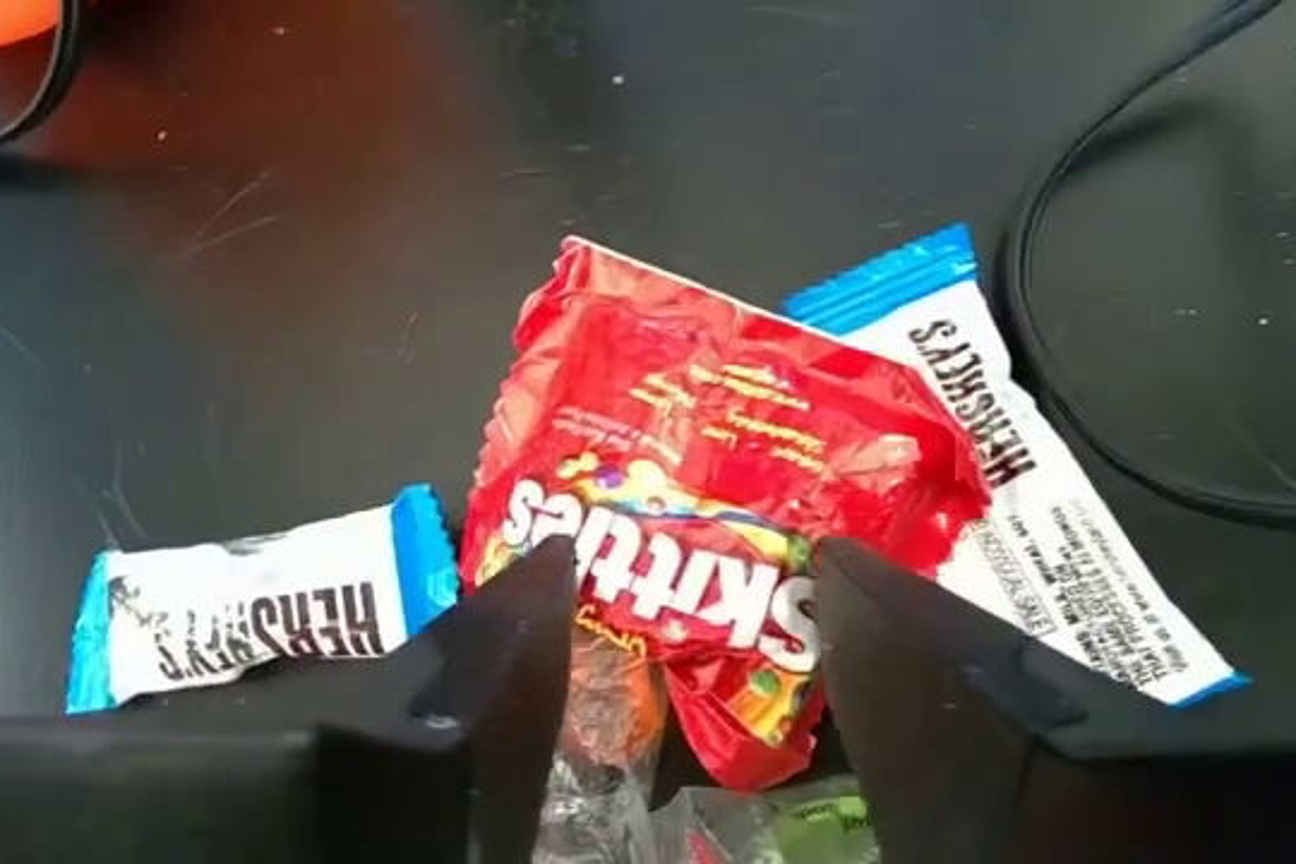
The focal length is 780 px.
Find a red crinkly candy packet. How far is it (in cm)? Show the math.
Position in the image: (704, 440)
Opposite edges: (597, 629), (806, 330)
Span in the image = sqrt((806 - 597)**2 + (629 - 330)**2) = 365 px
True span ~ 5.4 cm
Distance = focal length * true span / span in the image = 780 * 5.4 / 365 = 11.5 cm
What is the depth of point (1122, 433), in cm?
13.0
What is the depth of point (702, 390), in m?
0.115
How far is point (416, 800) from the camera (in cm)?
5.1
